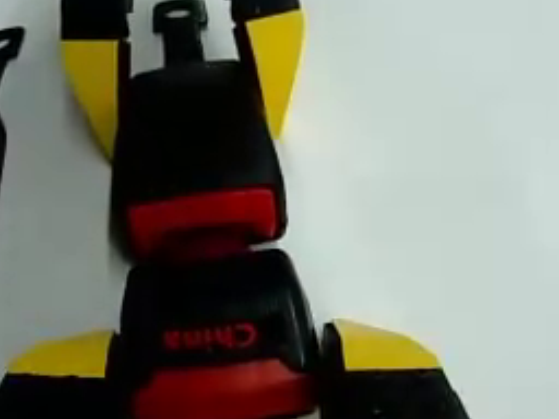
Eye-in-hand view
1. Is distance camera to the surface at [276, 123] smaller than 300 millimetres?
A: No
B: Yes
B
2. camera to the surface at [90, 225] distance pls
A: 222 millimetres
B: 103 millimetres
C: 151 millimetres
C
3. Which lies at the greater depth: the surface at [544, 1] or the surface at [219, 201]?
A: the surface at [219, 201]
B: the surface at [544, 1]
B
4. please estimate depth for the surface at [269, 171]
A: 60 millimetres
B: 130 millimetres
B
5. Is distance camera to the surface at [293, 396] smaller than 200 millimetres?
A: Yes
B: No
A
